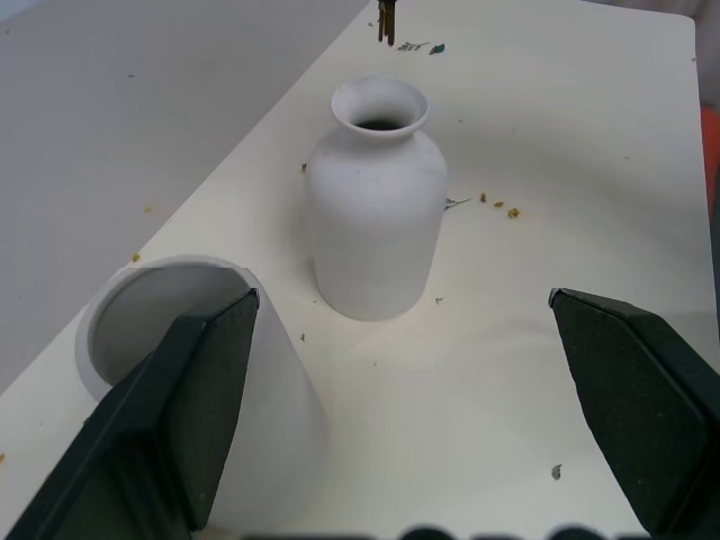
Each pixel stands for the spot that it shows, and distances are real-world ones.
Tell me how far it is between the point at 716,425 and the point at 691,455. 0.6 cm
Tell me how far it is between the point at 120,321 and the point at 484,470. 19.1 cm
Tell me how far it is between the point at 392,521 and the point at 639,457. 17.7 cm
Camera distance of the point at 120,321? 13.9 cm
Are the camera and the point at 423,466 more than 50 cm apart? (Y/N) N
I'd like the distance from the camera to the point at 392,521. 21.9 cm
